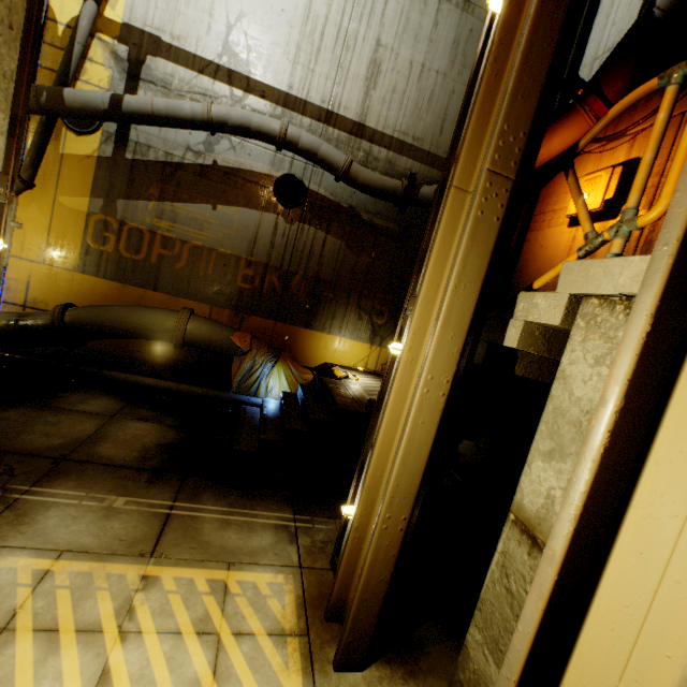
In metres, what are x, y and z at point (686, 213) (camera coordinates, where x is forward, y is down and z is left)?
(1.10, -0.42, -1.10)

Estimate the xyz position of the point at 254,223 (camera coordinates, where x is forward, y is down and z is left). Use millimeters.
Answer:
(8625, -3005, 2224)

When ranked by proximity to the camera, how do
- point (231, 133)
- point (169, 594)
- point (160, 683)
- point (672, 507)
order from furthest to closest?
1. point (231, 133)
2. point (169, 594)
3. point (160, 683)
4. point (672, 507)

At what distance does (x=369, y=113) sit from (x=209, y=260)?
552 cm

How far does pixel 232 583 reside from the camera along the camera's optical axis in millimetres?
3312

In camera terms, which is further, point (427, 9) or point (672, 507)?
point (427, 9)

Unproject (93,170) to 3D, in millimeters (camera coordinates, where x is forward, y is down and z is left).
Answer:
(7723, -3898, 5611)

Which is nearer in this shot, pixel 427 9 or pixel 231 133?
pixel 231 133

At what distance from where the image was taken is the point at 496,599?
252 cm

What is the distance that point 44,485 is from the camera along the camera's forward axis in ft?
12.8

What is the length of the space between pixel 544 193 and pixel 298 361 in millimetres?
6619

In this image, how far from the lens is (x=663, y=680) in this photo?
103 centimetres

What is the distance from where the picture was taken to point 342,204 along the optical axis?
29.6 ft

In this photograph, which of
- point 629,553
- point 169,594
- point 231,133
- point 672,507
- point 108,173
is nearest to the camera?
point 672,507

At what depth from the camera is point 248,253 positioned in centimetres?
871

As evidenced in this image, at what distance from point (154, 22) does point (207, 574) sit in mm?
10553

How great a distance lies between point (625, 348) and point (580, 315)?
1.42 metres

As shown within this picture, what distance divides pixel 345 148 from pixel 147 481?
27.7ft

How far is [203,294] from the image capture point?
8.64m

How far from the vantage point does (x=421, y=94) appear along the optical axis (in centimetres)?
897

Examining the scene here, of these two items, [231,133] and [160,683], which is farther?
[231,133]

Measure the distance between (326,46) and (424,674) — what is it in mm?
11410

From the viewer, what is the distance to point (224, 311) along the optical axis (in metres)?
8.82
